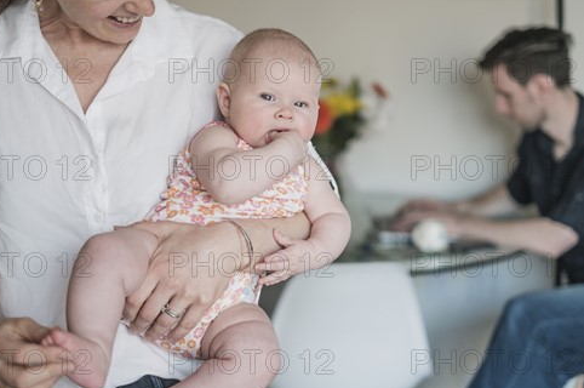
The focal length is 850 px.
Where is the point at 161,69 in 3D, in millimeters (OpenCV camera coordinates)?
(-191, -182, 1246)

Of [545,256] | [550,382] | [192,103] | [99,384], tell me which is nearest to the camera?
[99,384]

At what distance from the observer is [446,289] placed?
139 inches

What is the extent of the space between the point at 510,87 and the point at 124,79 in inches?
80.4

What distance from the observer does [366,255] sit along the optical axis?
2.77m

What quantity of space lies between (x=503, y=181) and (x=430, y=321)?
2.18 feet

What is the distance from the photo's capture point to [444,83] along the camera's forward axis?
3.40m

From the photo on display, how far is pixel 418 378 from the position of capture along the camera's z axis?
2529mm

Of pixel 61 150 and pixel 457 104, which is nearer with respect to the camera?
pixel 61 150

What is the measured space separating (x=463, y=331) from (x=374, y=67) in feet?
3.75

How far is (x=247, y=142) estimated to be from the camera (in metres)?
1.30

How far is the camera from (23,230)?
119cm

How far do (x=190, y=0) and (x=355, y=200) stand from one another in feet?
3.63

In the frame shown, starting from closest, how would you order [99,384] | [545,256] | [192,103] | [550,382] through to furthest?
[99,384] → [192,103] → [550,382] → [545,256]

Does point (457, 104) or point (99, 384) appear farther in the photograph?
point (457, 104)

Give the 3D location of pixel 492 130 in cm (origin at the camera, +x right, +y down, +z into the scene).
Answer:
(79, -25, 336)

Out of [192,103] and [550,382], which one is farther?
[550,382]

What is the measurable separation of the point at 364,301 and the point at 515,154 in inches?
47.9

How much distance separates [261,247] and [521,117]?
2034mm

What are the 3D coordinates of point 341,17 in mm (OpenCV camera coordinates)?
(199, -714, 3454)

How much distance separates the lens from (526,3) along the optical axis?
3279mm

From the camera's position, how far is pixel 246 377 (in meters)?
1.16

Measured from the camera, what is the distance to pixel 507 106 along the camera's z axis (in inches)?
120
